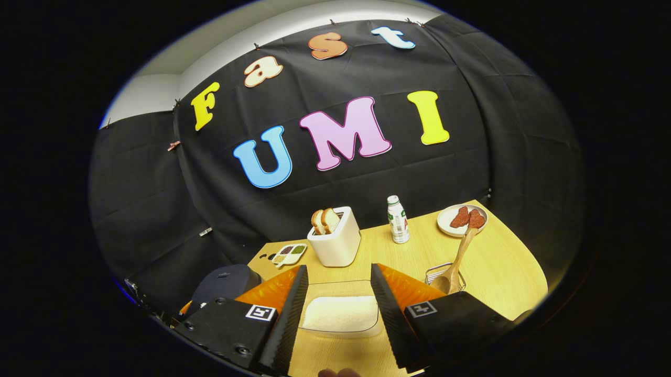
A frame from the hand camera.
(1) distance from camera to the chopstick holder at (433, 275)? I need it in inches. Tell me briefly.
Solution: Around 13.8 inches.
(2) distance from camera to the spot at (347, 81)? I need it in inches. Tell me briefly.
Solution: Close to 23.4 inches.
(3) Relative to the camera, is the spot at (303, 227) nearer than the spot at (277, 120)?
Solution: no
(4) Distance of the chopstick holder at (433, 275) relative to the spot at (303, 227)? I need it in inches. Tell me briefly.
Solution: I'd say 27.1 inches.
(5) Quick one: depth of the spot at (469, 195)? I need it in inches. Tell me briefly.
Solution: Close to 28.4 inches.
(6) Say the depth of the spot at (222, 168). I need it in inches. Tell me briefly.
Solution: Looks like 30.8 inches.
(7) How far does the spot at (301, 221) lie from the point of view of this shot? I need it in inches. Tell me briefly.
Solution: About 34.1 inches from the camera.
